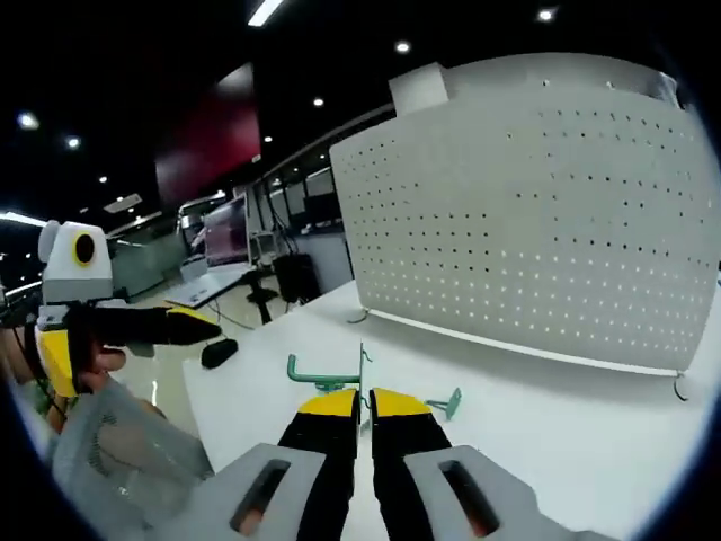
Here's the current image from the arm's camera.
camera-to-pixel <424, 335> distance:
41.3cm
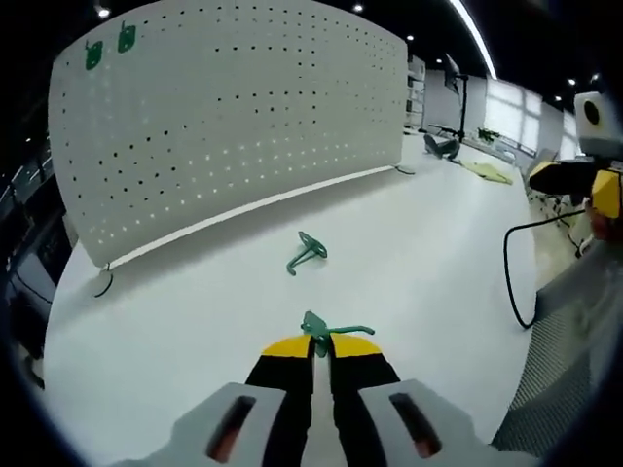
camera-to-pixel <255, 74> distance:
20.8cm
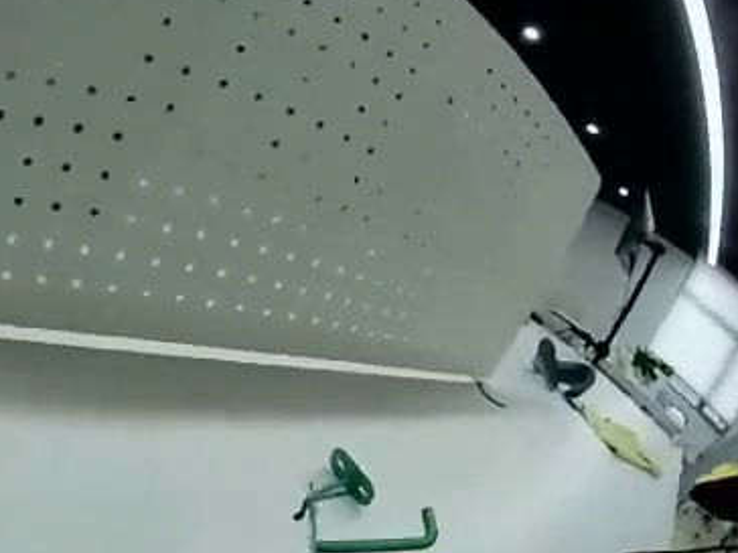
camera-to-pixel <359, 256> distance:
37.7cm
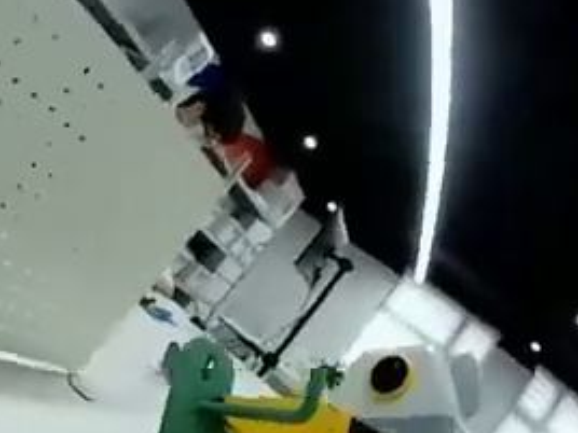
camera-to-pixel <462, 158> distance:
362.6cm
